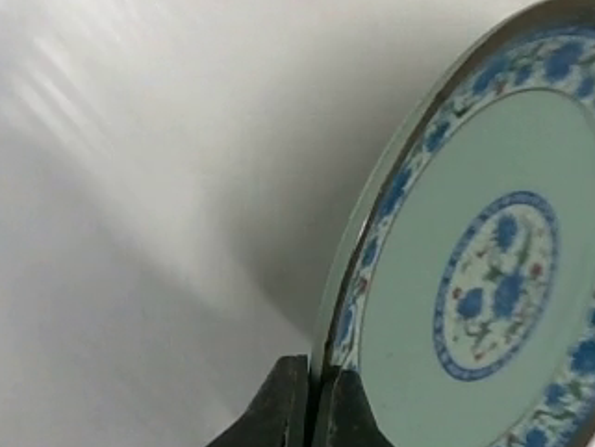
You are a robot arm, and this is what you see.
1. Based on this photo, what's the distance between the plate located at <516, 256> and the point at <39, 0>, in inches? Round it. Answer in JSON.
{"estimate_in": 5}
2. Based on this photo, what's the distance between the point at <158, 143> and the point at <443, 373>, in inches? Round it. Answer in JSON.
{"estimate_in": 4}
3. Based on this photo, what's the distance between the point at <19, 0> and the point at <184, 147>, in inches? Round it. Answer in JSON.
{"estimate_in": 2}
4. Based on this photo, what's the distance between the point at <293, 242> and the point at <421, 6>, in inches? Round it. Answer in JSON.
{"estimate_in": 3}
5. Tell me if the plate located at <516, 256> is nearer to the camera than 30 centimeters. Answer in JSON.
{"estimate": true}
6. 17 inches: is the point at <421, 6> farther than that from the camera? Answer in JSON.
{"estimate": false}
